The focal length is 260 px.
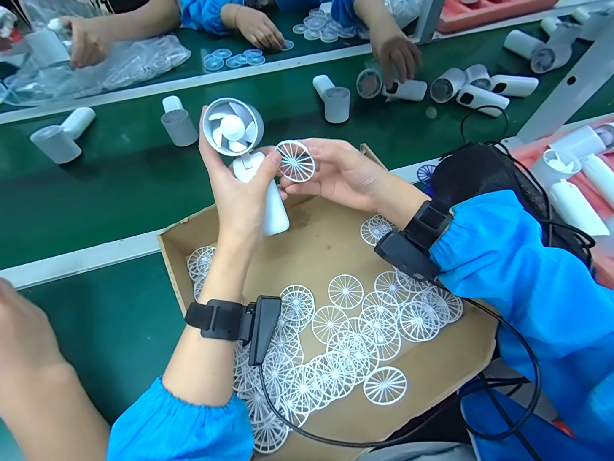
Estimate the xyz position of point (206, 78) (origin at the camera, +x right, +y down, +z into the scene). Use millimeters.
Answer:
(-264, -400, 679)

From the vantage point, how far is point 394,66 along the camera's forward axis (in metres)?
0.563

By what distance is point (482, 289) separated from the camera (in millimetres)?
266

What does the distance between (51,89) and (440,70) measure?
126.3 centimetres

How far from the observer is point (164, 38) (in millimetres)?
740

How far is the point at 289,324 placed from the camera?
35.8 centimetres

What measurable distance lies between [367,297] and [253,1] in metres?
0.990

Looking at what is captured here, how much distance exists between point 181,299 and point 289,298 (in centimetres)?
14.3

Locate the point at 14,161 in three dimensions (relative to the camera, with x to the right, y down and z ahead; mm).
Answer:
(-1236, -292, 1093)

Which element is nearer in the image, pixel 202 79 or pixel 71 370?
pixel 71 370

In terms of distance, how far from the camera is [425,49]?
1046mm

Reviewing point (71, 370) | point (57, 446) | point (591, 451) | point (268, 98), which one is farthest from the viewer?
point (268, 98)

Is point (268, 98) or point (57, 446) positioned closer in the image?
point (57, 446)

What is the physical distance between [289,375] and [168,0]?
1026 mm

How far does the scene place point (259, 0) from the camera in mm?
830

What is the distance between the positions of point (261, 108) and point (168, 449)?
1214 millimetres

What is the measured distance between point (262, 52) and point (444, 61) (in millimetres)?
748

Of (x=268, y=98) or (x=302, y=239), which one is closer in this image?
(x=302, y=239)

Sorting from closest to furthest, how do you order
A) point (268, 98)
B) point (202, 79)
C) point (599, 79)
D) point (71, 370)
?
point (71, 370) → point (599, 79) → point (202, 79) → point (268, 98)

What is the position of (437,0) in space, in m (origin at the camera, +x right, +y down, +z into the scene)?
(0.327, -0.574, 0.646)

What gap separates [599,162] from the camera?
0.420m

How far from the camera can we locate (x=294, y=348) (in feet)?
1.139

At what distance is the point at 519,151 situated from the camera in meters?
0.516
